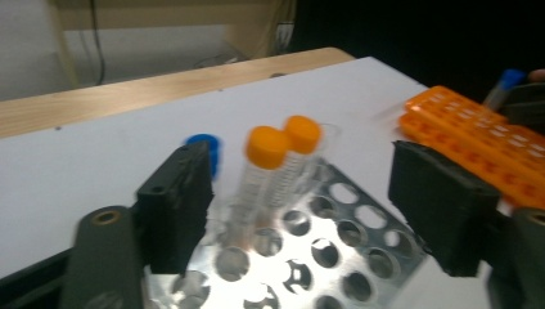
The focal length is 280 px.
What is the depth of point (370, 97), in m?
0.48
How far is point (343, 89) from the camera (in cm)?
48.3
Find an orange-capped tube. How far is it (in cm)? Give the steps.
Position in the image: (268, 149)
Edge pixels: (246, 141), (286, 154)
Span in the image = √((286 − 246)² + (154 − 141)²) = 42 px
Real span ≈ 1.9 cm
Depth = focal length × real span ÷ span in the image = 280 × 1.9 ÷ 42 = 12.7 cm
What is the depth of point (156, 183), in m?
0.07
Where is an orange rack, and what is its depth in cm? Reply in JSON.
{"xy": [468, 129], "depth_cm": 35.6}
